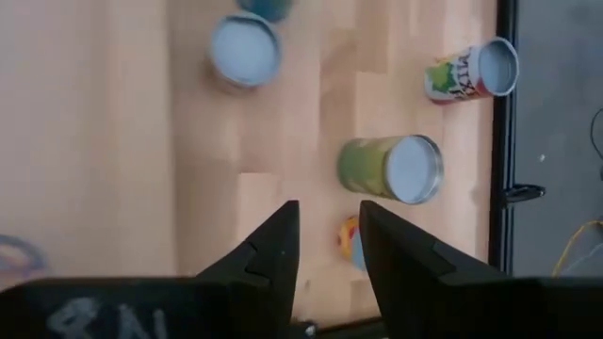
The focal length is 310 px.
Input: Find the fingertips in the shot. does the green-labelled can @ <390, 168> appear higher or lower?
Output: higher
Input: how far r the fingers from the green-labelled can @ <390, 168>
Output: 7.2 in
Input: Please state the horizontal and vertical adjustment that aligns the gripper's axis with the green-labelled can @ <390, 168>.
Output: 2.8 in to the right and 1.6 in down
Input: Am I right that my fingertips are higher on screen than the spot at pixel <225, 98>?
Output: no
